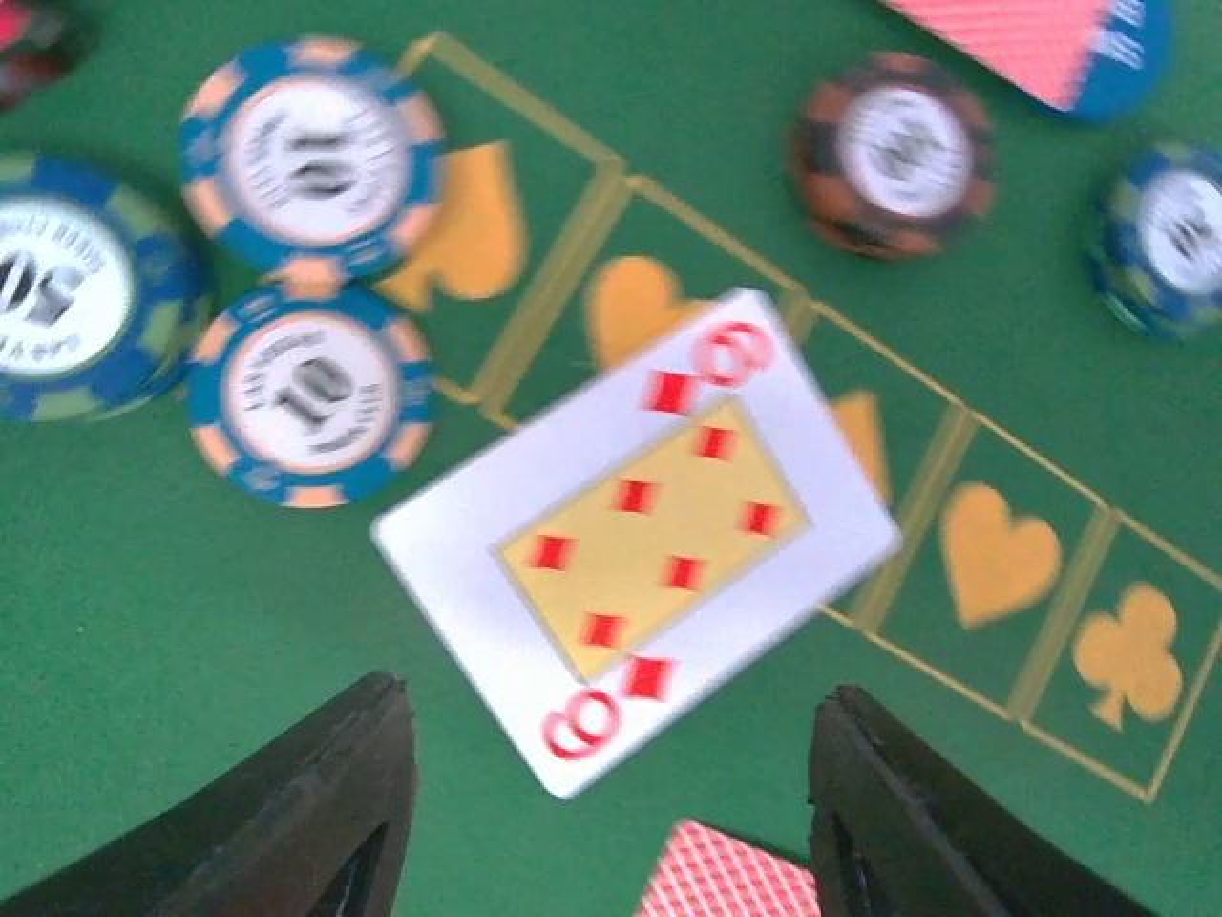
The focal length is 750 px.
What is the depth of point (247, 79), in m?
0.121
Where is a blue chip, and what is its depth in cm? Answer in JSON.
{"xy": [96, 285], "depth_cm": 11.6}
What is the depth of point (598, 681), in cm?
14.4
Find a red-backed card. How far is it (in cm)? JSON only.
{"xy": [711, 874], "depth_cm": 14.8}
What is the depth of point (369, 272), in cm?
13.5
